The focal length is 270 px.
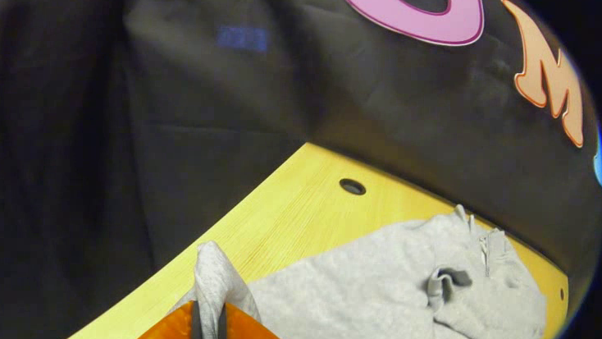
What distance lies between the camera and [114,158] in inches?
19.18

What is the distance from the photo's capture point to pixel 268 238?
0.321 m

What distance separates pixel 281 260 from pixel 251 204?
4.54 inches

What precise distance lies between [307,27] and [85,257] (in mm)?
757

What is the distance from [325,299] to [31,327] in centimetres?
62.3

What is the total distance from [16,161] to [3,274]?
0.239 m

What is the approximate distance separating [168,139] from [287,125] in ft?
0.917

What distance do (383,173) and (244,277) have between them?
0.444 meters

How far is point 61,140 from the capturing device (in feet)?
0.999

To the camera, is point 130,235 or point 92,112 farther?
point 130,235

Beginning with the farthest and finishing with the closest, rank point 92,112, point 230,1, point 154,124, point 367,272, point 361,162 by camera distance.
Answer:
point 361,162 → point 154,124 → point 230,1 → point 92,112 → point 367,272

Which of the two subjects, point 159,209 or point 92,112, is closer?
point 92,112

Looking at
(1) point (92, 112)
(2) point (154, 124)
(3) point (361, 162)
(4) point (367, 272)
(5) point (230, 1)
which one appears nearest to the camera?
(4) point (367, 272)

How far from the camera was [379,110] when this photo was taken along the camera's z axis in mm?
531

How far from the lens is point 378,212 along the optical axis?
17.87 inches

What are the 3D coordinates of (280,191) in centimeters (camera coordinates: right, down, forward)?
(-3.3, 4.1, 42.9)

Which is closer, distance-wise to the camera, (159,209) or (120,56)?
(120,56)

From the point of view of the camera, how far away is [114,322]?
0.151m

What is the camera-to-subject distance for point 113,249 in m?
0.526

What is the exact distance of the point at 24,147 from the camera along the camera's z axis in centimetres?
22.4

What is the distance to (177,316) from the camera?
100 millimetres

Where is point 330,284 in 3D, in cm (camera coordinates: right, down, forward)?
(4.0, 14.0, 26.6)

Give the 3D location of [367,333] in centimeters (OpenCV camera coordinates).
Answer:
(8.1, 17.2, 20.6)
